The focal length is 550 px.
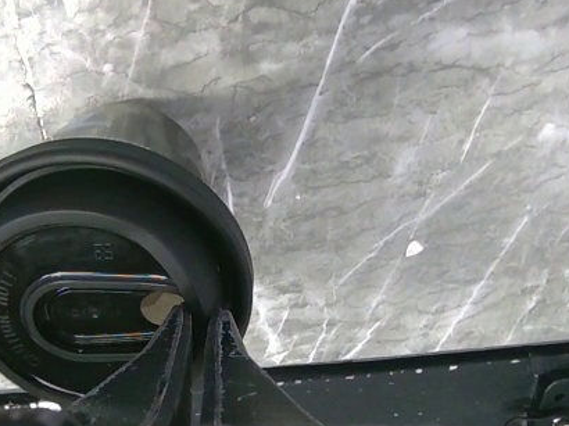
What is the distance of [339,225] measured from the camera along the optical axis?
27.5 cm

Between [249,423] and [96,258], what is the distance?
0.080 m

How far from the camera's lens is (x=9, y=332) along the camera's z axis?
14.8 centimetres

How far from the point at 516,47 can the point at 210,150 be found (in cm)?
13.9

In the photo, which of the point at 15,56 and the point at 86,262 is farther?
the point at 15,56

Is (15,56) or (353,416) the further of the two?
(353,416)

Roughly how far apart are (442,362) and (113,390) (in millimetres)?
280

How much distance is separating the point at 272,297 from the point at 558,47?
17.3 cm

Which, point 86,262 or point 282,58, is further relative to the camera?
point 282,58

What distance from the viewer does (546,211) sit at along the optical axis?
0.289m

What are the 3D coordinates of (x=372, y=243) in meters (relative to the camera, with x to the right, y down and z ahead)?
(0.044, 0.016, 0.283)

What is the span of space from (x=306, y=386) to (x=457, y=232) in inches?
4.88

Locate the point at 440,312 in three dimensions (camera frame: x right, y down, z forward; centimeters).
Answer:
(8.7, 5.6, 31.1)

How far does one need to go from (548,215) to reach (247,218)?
0.154m

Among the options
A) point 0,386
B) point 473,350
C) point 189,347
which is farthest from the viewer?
point 473,350

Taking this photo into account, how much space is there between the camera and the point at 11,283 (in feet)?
0.457

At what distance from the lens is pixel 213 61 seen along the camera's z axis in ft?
0.754

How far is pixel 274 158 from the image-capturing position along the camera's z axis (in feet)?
0.833

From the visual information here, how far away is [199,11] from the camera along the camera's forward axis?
0.220 meters

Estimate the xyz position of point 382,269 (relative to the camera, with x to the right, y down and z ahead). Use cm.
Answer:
(5.1, 3.0, 29.1)

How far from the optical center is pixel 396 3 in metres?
0.231

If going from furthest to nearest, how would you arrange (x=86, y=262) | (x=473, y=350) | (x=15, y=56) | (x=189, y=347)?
(x=473, y=350) → (x=15, y=56) → (x=86, y=262) → (x=189, y=347)

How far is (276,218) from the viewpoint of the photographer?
26.8cm
